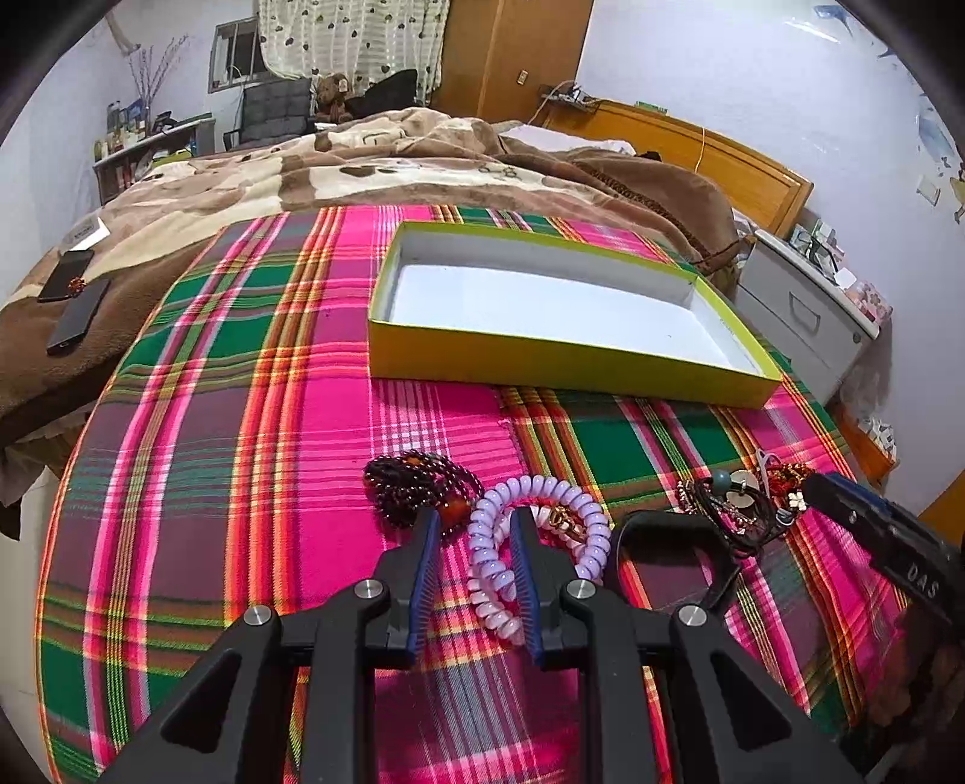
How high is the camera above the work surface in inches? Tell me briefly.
It's 5.1in up.
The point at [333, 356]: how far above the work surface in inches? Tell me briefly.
It's 0.0in up.
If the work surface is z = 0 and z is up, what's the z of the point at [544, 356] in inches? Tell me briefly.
It's 0.9in up.
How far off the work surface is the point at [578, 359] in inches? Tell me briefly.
It's 0.9in up.
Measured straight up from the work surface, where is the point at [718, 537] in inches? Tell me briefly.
It's 0.7in up.
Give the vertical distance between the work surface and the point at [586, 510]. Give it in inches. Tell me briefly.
Its height is 0.6in.
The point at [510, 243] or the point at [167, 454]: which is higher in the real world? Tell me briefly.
It's the point at [510, 243].
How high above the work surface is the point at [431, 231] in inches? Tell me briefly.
Its height is 1.0in.
